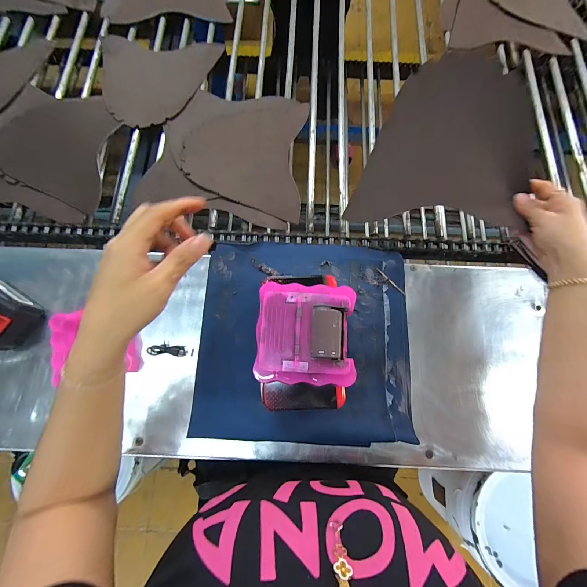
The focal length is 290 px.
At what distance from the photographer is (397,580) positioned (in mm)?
190

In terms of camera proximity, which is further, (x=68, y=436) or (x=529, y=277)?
(x=529, y=277)

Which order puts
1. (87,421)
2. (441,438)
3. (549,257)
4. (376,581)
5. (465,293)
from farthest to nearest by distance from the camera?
(465,293), (441,438), (549,257), (87,421), (376,581)

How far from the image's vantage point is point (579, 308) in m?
0.33

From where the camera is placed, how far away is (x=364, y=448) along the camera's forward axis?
0.40 meters

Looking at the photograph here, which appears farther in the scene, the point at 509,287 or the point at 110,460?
the point at 509,287

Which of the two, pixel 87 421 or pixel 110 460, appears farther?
pixel 110 460

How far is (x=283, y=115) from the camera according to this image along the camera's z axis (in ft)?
1.86

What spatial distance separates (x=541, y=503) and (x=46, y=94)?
38.57 inches

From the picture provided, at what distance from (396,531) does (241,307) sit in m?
0.32

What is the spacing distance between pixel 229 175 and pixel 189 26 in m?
0.40

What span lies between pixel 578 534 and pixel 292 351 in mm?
272

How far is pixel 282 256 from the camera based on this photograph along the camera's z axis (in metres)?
0.47

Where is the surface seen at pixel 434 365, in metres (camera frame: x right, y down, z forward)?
(0.212, 0.109, 0.429)

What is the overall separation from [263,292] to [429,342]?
27.8 cm

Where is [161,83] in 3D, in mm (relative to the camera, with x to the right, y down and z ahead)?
(-269, -430, 584)

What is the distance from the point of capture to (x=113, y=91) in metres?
0.57

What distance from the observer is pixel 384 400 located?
405 mm

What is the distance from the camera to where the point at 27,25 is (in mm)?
618

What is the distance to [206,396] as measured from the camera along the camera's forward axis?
1.332 ft

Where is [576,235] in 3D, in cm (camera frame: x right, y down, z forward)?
(33.9, -6.9, 34.1)

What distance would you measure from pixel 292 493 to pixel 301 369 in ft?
0.35

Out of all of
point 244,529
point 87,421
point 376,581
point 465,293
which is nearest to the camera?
point 376,581
